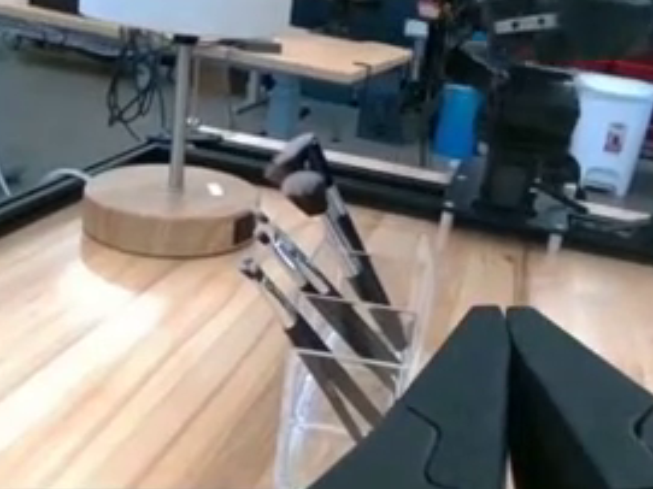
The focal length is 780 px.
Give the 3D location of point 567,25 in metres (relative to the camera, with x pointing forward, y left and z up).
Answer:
(0.552, -0.178, 0.162)

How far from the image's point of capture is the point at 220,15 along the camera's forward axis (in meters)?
0.571

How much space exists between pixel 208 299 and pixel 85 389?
0.428 ft

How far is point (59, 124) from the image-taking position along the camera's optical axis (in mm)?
3534

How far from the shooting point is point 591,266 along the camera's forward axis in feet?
2.321

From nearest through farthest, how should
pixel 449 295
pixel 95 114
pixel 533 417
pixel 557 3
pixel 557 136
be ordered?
1. pixel 533 417
2. pixel 557 3
3. pixel 449 295
4. pixel 557 136
5. pixel 95 114

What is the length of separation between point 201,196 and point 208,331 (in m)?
0.175

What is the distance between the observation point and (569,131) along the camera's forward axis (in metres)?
0.723

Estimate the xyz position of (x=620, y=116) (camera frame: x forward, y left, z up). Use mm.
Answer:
(3808, -1503, 654)

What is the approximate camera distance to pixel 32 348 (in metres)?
0.479

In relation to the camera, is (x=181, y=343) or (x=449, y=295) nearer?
(x=181, y=343)

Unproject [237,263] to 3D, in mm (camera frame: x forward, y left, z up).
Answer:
(625, 67, -14)

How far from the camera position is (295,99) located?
7.760ft

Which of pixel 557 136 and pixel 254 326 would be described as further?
pixel 557 136

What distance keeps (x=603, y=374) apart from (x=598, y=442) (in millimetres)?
15

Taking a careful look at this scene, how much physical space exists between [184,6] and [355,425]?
0.330 metres

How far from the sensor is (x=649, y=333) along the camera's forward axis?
58.6 cm

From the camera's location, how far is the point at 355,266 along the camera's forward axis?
47.1cm

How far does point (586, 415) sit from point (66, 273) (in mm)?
543

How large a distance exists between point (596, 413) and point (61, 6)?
7.857 feet

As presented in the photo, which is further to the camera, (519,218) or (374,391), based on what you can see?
(519,218)

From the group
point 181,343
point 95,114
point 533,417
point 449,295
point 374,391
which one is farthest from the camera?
point 95,114

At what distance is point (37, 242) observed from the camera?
0.617 metres
